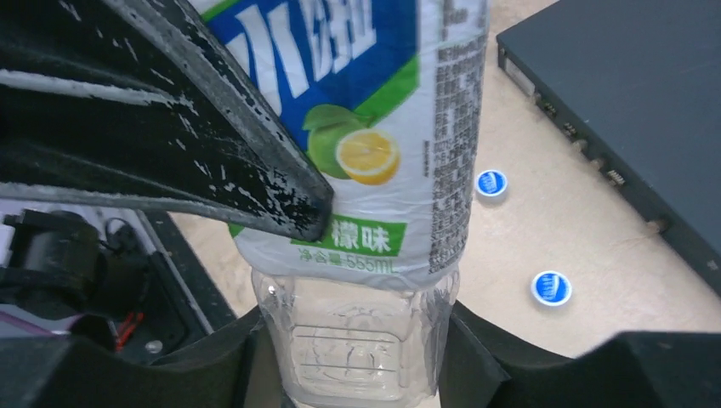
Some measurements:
Tell me which of pixel (109, 265) and pixel (371, 118) is more distant from the lens. Answer: pixel (109, 265)
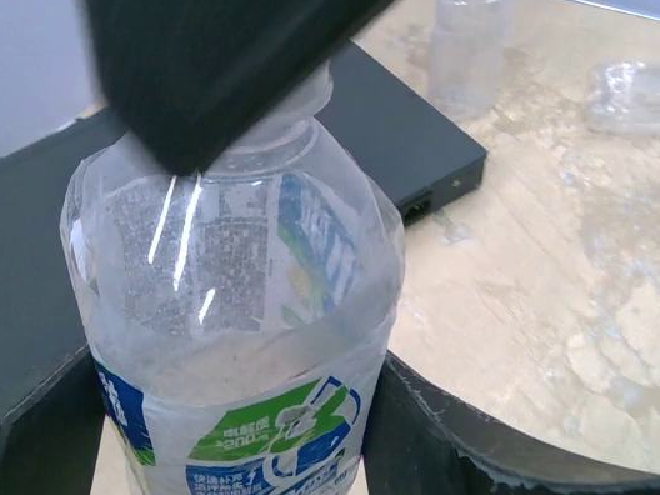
Tell me which of pixel (498, 104) and pixel (209, 444) is more distant from the lens. Answer: pixel (498, 104)
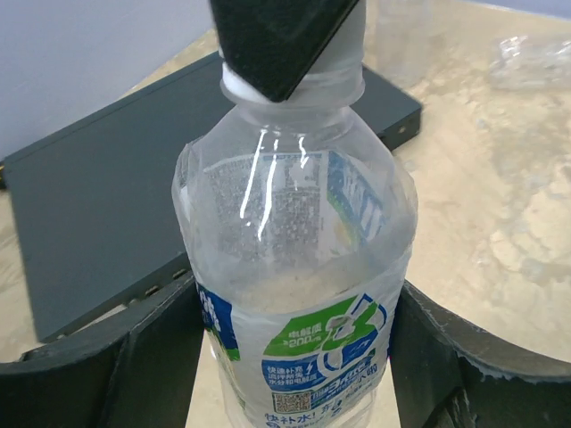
Tell me which of pixel (525, 250) and pixel (215, 67) is more distant from the lens. Answer: pixel (215, 67)
